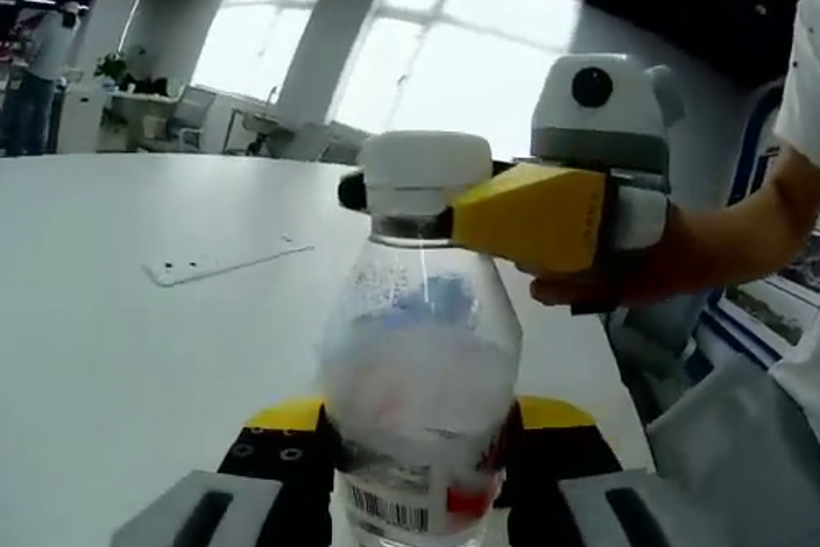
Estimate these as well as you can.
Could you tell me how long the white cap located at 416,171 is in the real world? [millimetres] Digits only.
29
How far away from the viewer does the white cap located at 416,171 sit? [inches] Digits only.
2.8
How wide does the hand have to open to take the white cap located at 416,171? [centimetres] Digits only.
1.8
